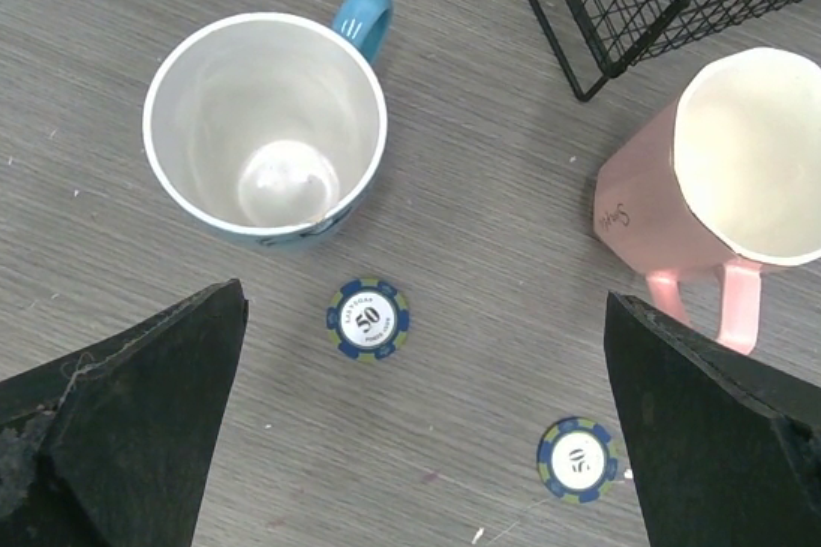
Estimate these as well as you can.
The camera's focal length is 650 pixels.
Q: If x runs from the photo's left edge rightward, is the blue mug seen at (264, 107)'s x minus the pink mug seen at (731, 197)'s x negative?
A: Yes.
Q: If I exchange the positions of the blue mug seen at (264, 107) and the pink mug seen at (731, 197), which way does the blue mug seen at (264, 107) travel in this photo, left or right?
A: Right.
